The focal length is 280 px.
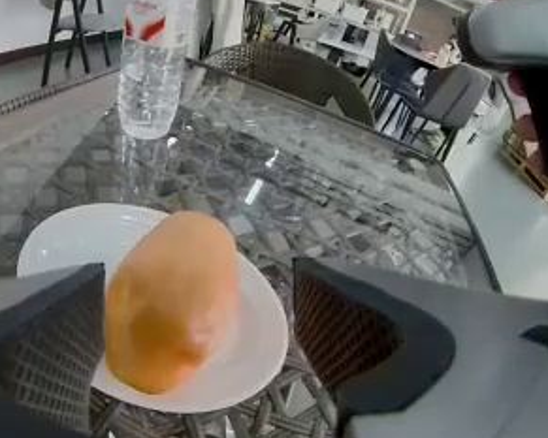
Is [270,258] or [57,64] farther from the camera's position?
[57,64]

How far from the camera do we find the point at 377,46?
2.140 meters

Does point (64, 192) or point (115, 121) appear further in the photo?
point (115, 121)

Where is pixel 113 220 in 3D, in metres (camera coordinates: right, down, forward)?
(-0.112, 0.006, 0.185)

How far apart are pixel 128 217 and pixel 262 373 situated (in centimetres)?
13.3

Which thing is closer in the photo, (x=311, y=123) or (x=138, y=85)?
(x=138, y=85)

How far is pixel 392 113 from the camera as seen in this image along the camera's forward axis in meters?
2.550

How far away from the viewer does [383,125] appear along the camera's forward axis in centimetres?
271.2

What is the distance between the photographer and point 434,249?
0.356 meters

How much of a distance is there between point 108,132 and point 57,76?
1.798 meters

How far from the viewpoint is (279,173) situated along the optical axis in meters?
0.351

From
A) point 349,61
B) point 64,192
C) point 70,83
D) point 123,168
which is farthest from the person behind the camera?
point 349,61

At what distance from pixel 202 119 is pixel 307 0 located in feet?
13.550

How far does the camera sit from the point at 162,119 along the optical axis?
27.4 centimetres

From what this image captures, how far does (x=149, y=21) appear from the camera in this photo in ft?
0.620

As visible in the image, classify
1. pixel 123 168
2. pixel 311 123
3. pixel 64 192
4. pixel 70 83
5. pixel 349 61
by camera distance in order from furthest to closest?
pixel 349 61
pixel 311 123
pixel 70 83
pixel 123 168
pixel 64 192

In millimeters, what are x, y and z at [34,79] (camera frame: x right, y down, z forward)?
(-1483, -800, 1216)

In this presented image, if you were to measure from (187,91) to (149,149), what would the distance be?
17.6 centimetres

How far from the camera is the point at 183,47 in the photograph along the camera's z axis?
0.746 ft

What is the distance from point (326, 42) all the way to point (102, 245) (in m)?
4.453

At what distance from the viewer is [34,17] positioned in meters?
1.176

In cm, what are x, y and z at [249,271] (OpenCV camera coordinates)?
(-1.6, 3.7, 20.9)

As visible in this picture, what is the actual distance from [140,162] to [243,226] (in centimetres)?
12.7
